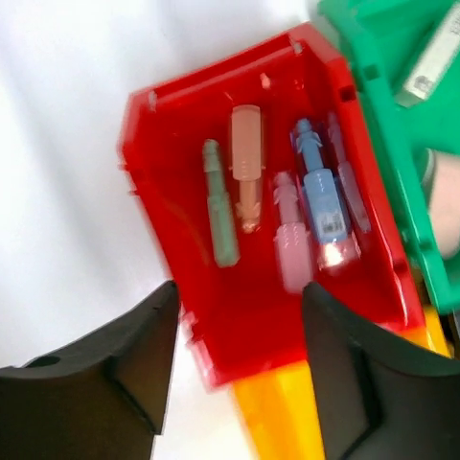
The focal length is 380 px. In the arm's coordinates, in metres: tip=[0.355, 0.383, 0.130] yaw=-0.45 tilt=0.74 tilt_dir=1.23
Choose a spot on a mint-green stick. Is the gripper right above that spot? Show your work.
Mint-green stick: pixel (218, 205)
Going straight down, the gripper lands at: (259, 244)
Error right in the image: about -0.025 m
Error up in the image: about 0.029 m
Image right, in the arm's axes = (cos(yaw), sin(yaw)) = (cos(-0.45), sin(-0.45)) = (0.900, -0.435)
Image up, in the arm's axes = (-sin(yaw), cos(yaw)) = (0.435, 0.900)
Move = error right * image right + error up * image up = -0.025 * (0.900, -0.435) + 0.029 * (0.435, 0.900) = (-0.010, 0.037) m
Goal = tip + move = (0.355, 0.383) + (-0.010, 0.037) = (0.345, 0.420) m
Length of the move = sqrt((-0.010)^2 + 0.037^2) = 0.038 m
Lined up (within 0.02 m)? 0.038 >= 0.02, so no
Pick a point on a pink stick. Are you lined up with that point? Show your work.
Pink stick: pixel (290, 244)
Going straight down, the gripper lands at: (259, 244)
Error right in the image: about 0.021 m
Error up in the image: about 0.001 m
Image right, in the arm's axes = (cos(yaw), sin(yaw)) = (cos(-0.45), sin(-0.45)) = (0.900, -0.435)
Image up, in the arm's axes = (-sin(yaw), cos(yaw)) = (0.435, 0.900)
Move = error right * image right + error up * image up = 0.021 * (0.900, -0.435) + 0.001 * (0.435, 0.900) = (0.019, -0.008) m
Goal = tip + move = (0.355, 0.383) + (0.019, -0.008) = (0.374, 0.375) m
Length of the move = sqrt(0.019^2 + (-0.008)^2) = 0.021 m
Lined up (within 0.02 m)? 0.021 >= 0.02, so no
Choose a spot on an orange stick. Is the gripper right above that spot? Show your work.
Orange stick: pixel (247, 168)
Going straight down, the gripper lands at: (259, 244)
Error right in the image: about -0.007 m
Error up in the image: about 0.053 m
Image right, in the arm's axes = (cos(yaw), sin(yaw)) = (cos(-0.45), sin(-0.45)) = (0.900, -0.435)
Image up, in the arm's axes = (-sin(yaw), cos(yaw)) = (0.435, 0.900)
Move = error right * image right + error up * image up = -0.007 * (0.900, -0.435) + 0.053 * (0.435, 0.900) = (0.017, 0.051) m
Goal = tip + move = (0.355, 0.383) + (0.017, 0.051) = (0.372, 0.434) m
Length of the move = sqrt(0.017^2 + 0.051^2) = 0.054 m
Lined up (within 0.02 m)? 0.054 >= 0.02, so no
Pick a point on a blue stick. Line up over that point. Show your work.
Blue stick: pixel (322, 201)
Going straight down, the gripper lands at: (259, 244)
Error right in the image: about 0.042 m
Error up in the image: about 0.031 m
Image right, in the arm's axes = (cos(yaw), sin(yaw)) = (cos(-0.45), sin(-0.45)) = (0.900, -0.435)
Image up, in the arm's axes = (-sin(yaw), cos(yaw)) = (0.435, 0.900)
Move = error right * image right + error up * image up = 0.042 * (0.900, -0.435) + 0.031 * (0.435, 0.900) = (0.051, 0.010) m
Goal = tip + move = (0.355, 0.383) + (0.051, 0.010) = (0.406, 0.393) m
Length of the move = sqrt(0.051^2 + 0.010^2) = 0.052 m
Lined up to begin with (within 0.02 m)? 0.052 >= 0.02, so no
